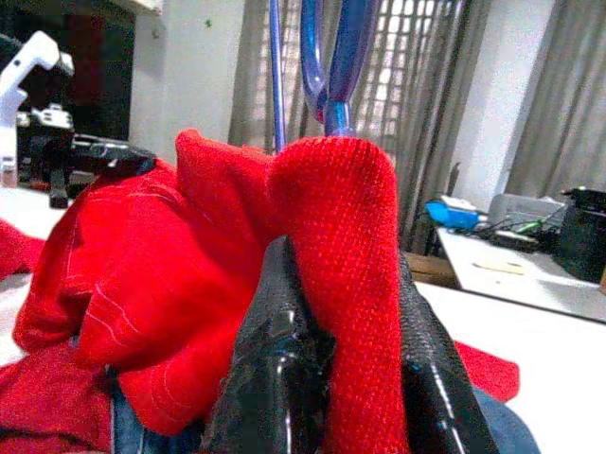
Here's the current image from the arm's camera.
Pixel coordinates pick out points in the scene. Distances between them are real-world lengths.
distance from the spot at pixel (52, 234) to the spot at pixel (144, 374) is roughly 16.8 cm
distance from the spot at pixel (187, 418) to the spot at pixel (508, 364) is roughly 41.1 cm
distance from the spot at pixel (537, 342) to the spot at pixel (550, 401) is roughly 16.9 cm
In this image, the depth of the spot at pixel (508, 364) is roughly 46.5 cm.
